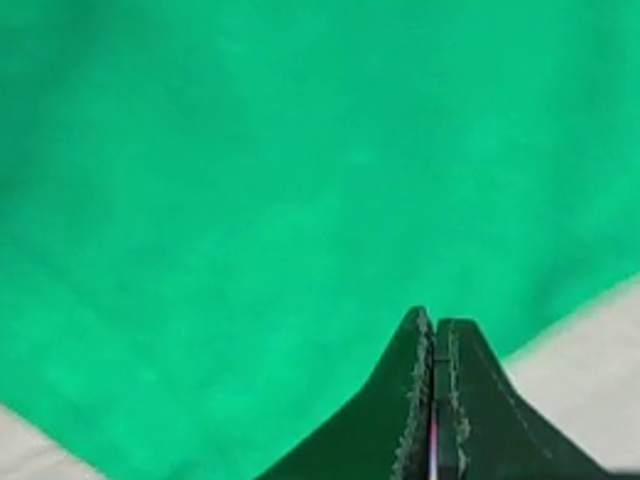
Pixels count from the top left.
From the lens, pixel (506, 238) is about 9.9 in away.
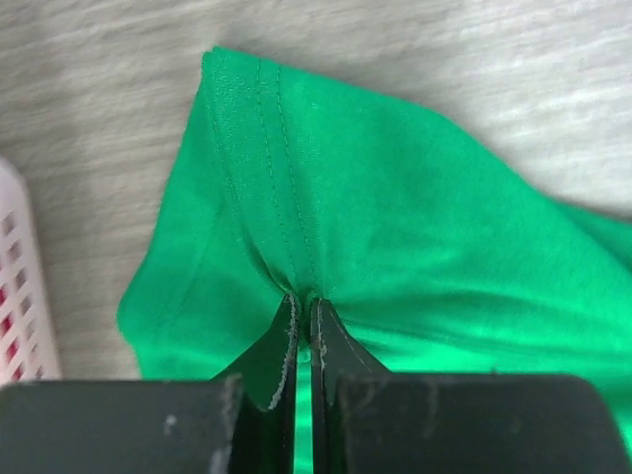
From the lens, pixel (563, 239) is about 5.5 in away.
